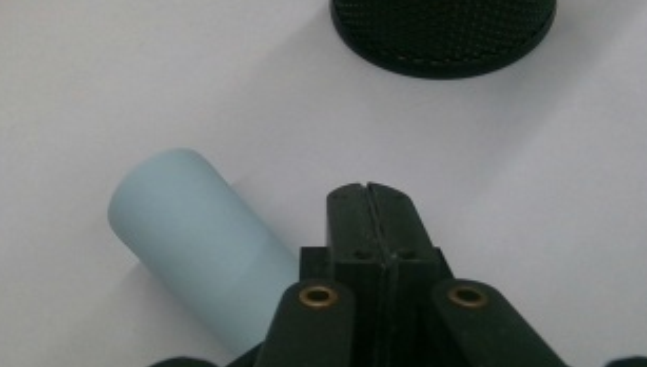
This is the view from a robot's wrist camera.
Figure out whether the surface at (x=378, y=5) or the surface at (x=605, y=266) is nearer the camera. Answer: Going with the surface at (x=605, y=266).
Say how far the surface at (x=605, y=266) is from the surface at (x=262, y=266). Roughly is fine. Answer: Roughly 87 millimeters.
From the camera, how far is the surface at (x=262, y=266)? Roughly is fine. Answer: About 101 millimeters.
